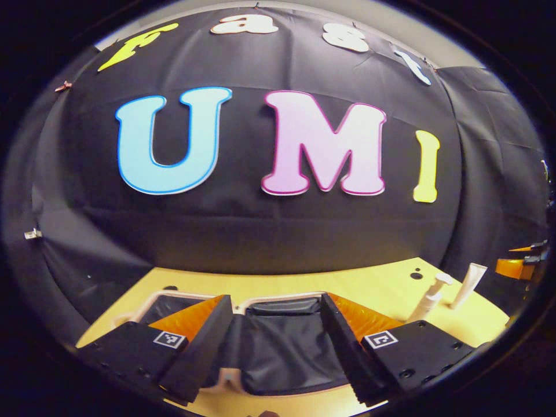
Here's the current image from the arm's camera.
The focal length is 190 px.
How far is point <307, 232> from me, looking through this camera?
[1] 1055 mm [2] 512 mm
[2]
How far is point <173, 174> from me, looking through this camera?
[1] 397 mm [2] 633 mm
[1]
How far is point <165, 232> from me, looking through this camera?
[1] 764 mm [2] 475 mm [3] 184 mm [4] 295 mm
[2]
